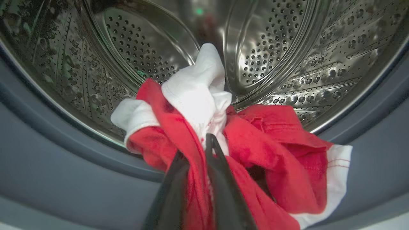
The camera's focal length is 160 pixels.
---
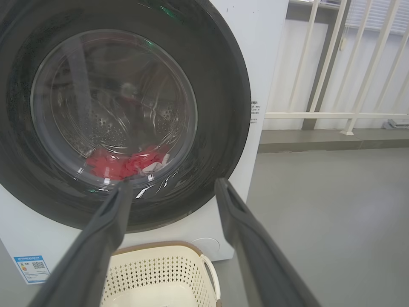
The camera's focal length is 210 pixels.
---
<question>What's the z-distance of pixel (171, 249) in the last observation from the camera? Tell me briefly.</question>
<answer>Depth: 509 millimeters.</answer>
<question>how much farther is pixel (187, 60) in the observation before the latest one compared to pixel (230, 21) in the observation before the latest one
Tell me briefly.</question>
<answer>Just about 48 millimeters.</answer>
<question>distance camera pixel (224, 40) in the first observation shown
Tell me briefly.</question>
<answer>Roughly 310 millimeters from the viewpoint.</answer>
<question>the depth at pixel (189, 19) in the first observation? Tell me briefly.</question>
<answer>Maybe 297 millimeters.</answer>
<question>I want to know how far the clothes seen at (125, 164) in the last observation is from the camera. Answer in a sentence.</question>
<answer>The depth is 445 millimeters.</answer>
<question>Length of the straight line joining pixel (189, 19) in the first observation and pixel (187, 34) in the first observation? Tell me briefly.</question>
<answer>~28 millimeters</answer>
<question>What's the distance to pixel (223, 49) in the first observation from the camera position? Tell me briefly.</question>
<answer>Close to 315 millimeters.</answer>
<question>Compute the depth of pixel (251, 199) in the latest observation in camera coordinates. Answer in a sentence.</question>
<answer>I'd say 874 millimeters.</answer>
